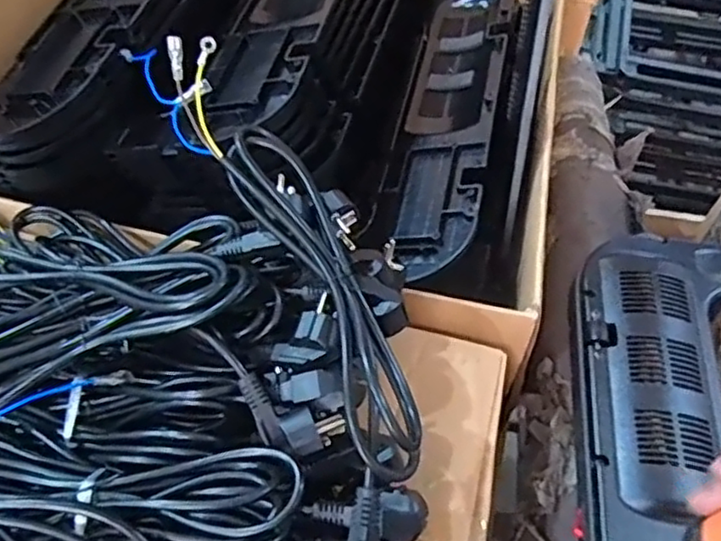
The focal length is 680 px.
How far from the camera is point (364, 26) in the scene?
744 mm

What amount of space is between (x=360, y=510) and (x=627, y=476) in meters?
0.246

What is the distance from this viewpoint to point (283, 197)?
46.1 centimetres

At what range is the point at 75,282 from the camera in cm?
50.3

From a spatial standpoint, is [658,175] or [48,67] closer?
[48,67]

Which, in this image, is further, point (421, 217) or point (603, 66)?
point (603, 66)

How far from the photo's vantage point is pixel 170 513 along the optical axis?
0.423 metres

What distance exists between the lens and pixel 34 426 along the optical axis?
48.1 centimetres

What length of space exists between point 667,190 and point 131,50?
143.6 cm

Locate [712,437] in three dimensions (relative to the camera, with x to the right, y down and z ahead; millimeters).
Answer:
(280, 133, 544)

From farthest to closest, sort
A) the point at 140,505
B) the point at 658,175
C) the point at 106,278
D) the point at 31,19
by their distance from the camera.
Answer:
the point at 658,175
the point at 31,19
the point at 106,278
the point at 140,505

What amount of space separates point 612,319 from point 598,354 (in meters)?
0.038

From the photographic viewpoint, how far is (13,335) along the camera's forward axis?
1.598 feet

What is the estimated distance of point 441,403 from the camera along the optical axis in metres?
0.555

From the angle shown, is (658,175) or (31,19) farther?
(658,175)

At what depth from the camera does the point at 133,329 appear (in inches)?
18.13

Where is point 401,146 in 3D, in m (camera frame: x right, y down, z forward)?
(0.045, -0.135, 0.743)

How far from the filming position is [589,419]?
56.8 cm

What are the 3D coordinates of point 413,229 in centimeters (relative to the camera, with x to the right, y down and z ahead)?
(5.0, -3.9, 64.5)

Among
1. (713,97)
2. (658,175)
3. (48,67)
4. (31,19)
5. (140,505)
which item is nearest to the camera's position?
(140,505)

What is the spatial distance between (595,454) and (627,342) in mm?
108

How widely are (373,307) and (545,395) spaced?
10.48 inches

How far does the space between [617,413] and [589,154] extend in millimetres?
374
